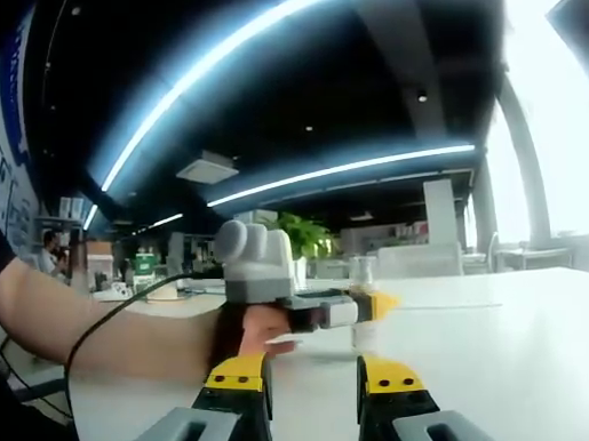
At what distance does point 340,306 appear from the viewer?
212 mm

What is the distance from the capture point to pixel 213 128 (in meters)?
3.013

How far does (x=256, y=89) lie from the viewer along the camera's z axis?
2429 mm

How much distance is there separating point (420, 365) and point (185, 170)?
422.5 centimetres

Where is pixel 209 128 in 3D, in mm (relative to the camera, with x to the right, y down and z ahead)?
(-1172, -1259, 3000)

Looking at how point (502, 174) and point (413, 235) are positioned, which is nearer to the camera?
point (502, 174)

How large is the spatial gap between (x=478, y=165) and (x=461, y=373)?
5.055m

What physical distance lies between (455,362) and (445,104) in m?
3.294

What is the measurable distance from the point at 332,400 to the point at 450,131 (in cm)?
388.1

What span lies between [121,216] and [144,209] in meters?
0.715

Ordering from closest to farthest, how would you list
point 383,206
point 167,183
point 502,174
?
point 502,174 < point 167,183 < point 383,206

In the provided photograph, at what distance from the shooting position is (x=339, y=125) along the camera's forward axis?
3040 mm

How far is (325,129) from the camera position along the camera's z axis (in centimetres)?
314.3

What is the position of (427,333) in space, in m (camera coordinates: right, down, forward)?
(0.201, 0.172, 0.301)

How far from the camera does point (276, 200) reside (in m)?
5.208

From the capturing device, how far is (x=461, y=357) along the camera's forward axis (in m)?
0.193

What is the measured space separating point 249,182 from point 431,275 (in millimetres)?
3918

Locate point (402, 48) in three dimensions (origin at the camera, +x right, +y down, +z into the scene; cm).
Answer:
(97.0, -172.0, 174.9)

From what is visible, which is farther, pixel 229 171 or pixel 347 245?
pixel 347 245

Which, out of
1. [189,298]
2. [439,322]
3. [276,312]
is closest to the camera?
[276,312]

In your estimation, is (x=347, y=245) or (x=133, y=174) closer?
(x=133, y=174)

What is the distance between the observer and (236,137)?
3246 millimetres

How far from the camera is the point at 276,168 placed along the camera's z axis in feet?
13.375
